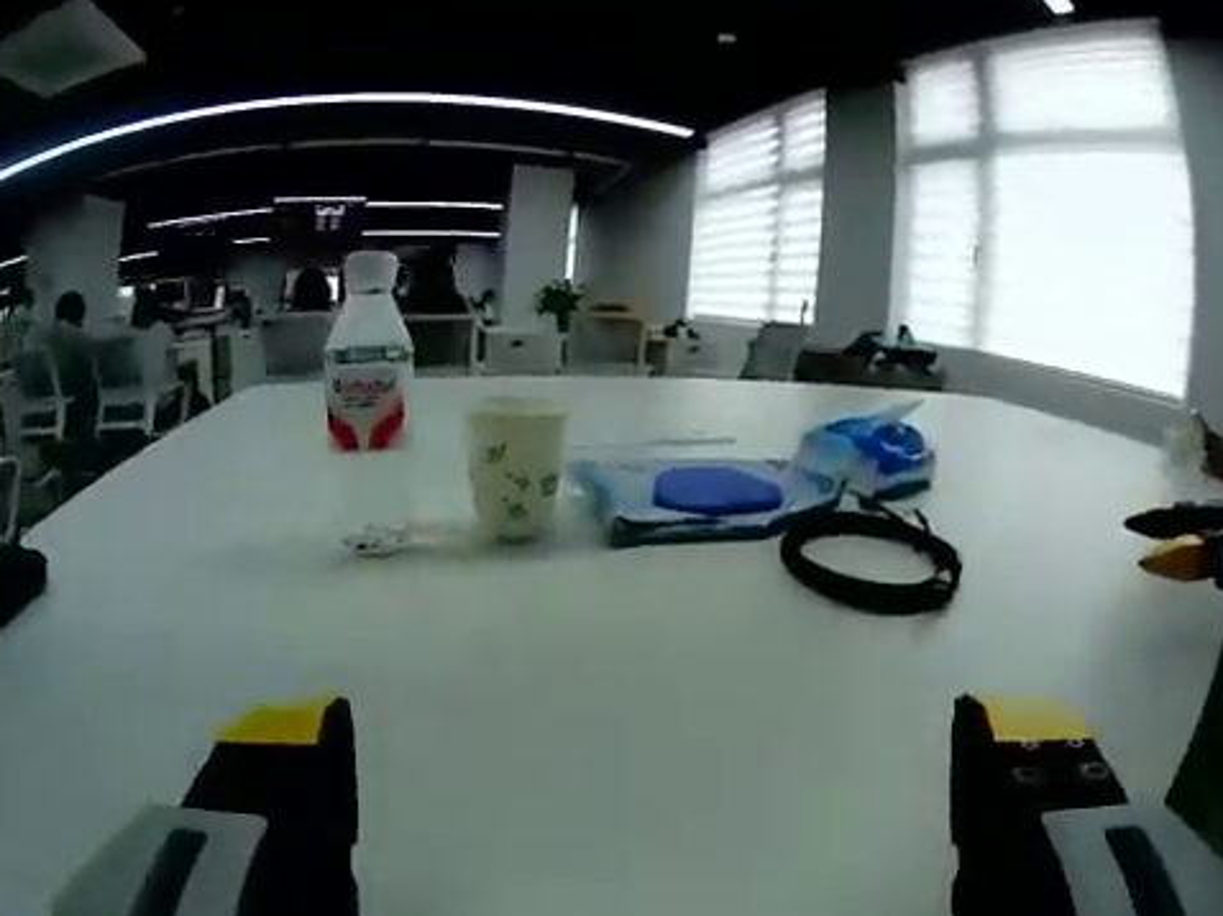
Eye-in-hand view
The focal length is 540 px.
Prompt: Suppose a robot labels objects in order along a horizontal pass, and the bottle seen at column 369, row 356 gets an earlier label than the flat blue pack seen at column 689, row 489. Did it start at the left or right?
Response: Left

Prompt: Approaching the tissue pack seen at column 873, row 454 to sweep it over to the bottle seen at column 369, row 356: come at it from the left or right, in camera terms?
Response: Right

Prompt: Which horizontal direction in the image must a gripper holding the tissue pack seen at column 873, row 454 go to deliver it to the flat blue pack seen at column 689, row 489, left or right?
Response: Left

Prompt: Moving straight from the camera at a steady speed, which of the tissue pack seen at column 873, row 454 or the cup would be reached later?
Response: The tissue pack

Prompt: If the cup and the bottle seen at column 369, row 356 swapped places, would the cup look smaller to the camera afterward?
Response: Yes

